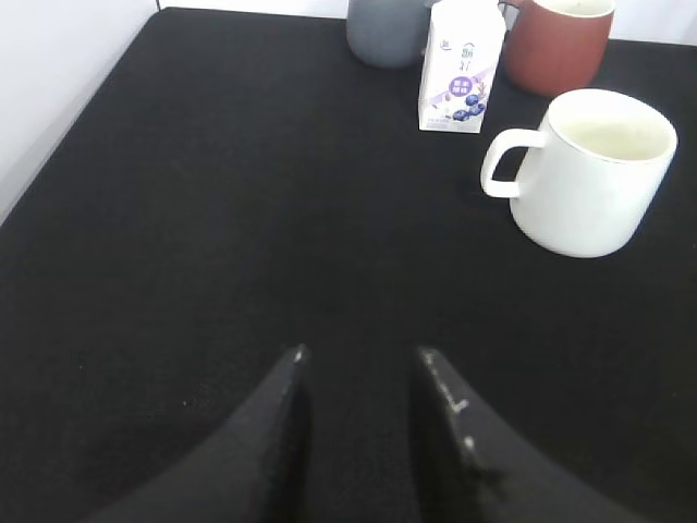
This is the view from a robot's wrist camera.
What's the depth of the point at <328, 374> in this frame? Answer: Approximately 31.2 cm.
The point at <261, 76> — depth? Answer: 52.5 cm or so.
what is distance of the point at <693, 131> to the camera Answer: Looks like 49.3 cm.
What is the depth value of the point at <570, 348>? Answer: Roughly 33.1 cm.
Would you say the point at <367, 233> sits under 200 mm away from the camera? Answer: no
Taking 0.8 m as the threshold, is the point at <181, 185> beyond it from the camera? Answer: no
